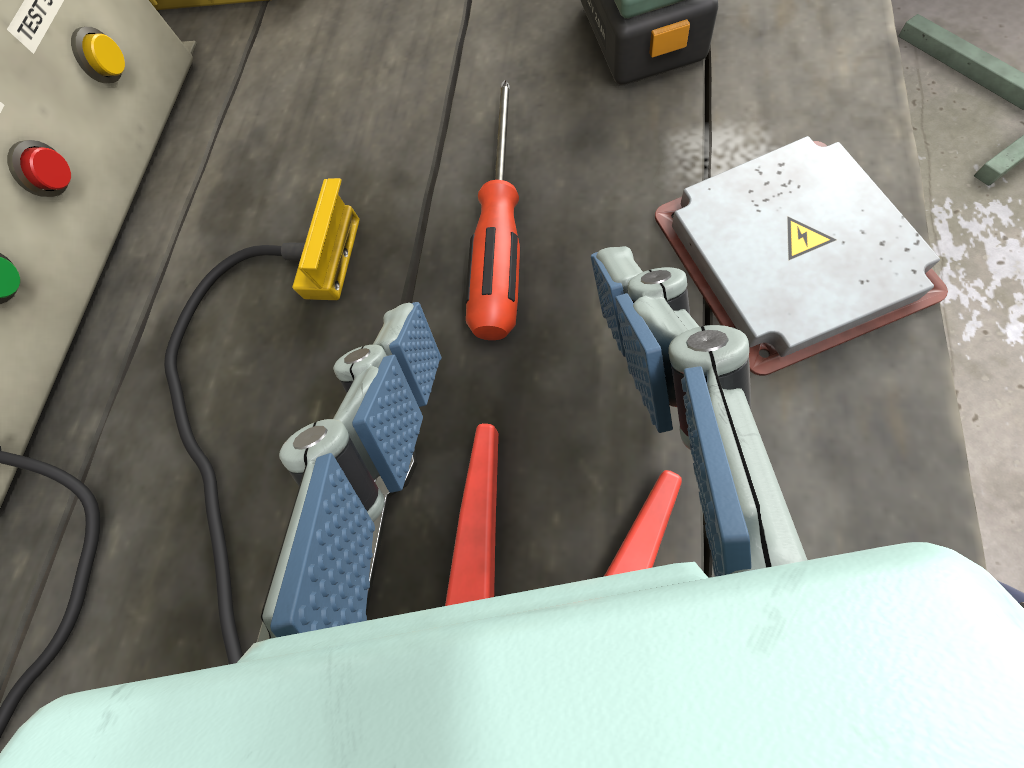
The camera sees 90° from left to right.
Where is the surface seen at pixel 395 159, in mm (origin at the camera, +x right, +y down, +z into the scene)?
(-86, -166, 378)

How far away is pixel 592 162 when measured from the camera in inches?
13.74

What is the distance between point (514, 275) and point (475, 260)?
0.025m

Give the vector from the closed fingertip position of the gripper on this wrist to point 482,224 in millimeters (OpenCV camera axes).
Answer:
(-18, -81, 144)

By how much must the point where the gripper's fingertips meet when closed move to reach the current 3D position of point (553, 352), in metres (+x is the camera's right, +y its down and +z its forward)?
(0.025, -0.002, 0.137)

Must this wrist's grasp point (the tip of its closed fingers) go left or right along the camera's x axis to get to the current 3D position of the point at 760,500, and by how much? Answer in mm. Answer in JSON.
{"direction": "right", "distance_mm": 38}

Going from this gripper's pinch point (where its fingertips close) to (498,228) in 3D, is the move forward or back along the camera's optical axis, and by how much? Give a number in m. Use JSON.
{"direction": "forward", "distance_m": 0.139}

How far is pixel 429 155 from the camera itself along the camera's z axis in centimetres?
37.4

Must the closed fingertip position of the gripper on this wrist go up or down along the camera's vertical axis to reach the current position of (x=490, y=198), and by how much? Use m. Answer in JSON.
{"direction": "up", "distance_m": 0.099}

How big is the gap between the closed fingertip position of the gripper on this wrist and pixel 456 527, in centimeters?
15.0

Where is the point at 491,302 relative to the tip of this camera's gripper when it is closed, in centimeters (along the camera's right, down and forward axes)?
(-1.2, -2.9, 12.2)

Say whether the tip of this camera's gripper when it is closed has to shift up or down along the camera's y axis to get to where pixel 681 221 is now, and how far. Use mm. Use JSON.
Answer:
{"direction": "up", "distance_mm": 79}

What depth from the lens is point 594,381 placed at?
11.67 inches

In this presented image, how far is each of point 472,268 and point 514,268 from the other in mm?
25

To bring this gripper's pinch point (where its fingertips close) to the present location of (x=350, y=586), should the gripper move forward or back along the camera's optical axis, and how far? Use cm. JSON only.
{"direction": "back", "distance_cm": 6.9}

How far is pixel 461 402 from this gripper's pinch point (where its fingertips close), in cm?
14.2

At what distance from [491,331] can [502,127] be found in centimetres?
15.4

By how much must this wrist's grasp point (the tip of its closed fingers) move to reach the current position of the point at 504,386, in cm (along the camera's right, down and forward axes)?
(-0.5, 1.9, 13.5)

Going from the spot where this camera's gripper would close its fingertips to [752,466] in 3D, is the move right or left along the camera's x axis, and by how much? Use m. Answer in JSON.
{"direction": "right", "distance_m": 0.040}

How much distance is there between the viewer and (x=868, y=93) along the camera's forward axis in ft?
1.092
